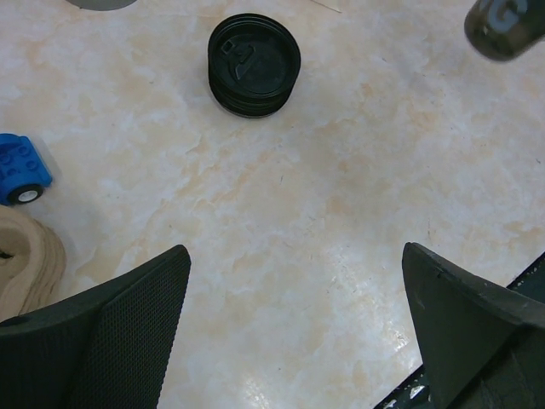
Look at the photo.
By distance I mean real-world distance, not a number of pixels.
point-to-point distance pixel (x=232, y=211)–pixel (x=392, y=117)	228 mm.
measured depth of pixel (x=221, y=172)	385 mm.
depth to pixel (x=232, y=211)	372 mm.
pixel (x=310, y=249) depth from viewpoint	370 mm.
